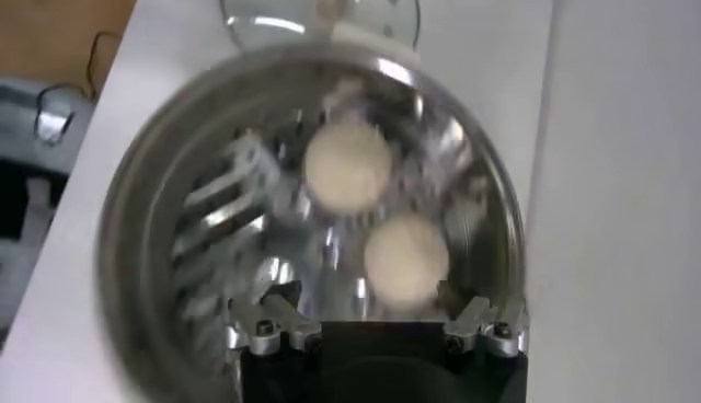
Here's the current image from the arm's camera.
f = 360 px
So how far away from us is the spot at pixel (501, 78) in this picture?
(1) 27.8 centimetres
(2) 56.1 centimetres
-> 2
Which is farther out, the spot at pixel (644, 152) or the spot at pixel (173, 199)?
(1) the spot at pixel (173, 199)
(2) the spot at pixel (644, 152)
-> 2
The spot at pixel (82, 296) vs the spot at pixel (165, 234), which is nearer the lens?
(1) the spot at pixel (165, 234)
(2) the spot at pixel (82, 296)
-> 1
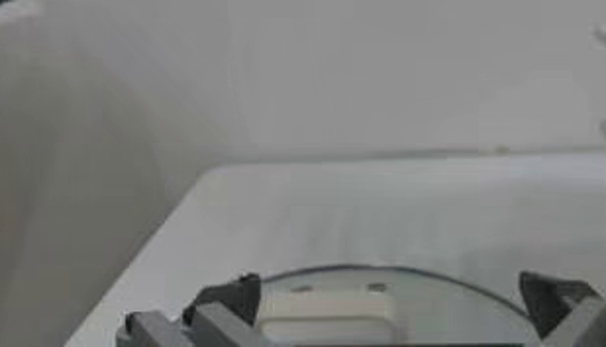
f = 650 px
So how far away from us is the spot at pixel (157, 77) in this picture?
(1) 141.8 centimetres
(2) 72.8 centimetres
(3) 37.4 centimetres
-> 2
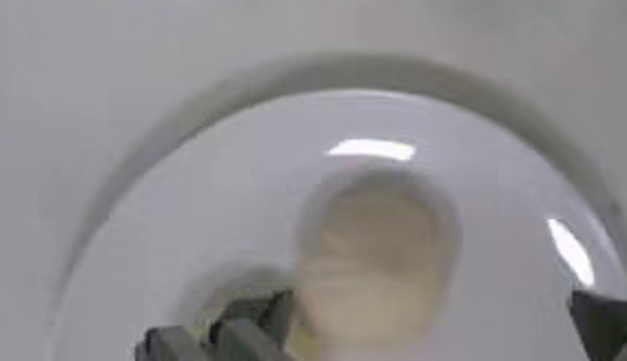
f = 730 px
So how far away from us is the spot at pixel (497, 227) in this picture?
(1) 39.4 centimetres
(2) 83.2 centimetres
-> 1
